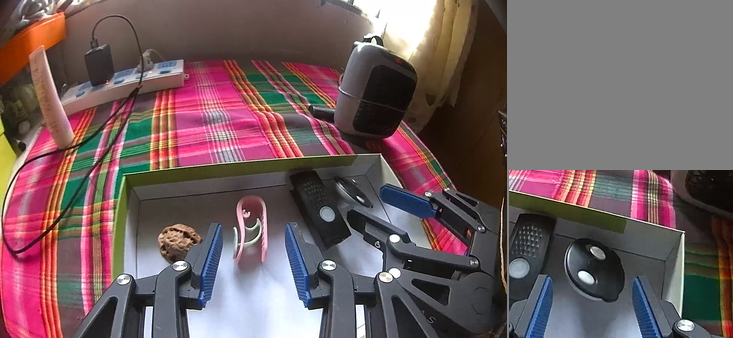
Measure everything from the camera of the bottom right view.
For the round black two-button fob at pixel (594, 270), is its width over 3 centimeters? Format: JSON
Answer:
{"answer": true}
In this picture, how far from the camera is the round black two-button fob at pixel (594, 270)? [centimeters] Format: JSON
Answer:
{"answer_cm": 13.5}
